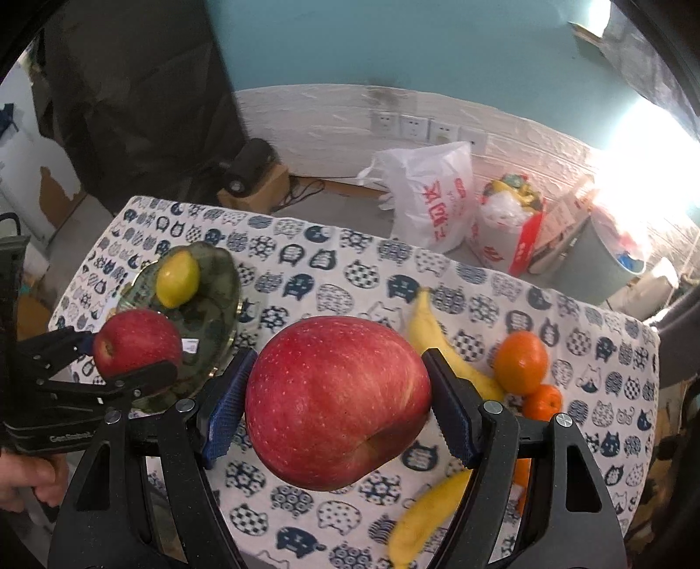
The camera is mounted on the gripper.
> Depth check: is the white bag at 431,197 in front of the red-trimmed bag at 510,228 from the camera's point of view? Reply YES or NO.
NO
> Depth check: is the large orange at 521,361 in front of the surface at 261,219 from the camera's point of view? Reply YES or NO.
YES
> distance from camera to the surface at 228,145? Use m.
About 0.849 metres
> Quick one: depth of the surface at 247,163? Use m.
About 0.825 metres
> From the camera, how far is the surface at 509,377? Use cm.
About 21.8 centimetres
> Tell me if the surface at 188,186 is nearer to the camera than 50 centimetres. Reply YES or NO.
NO
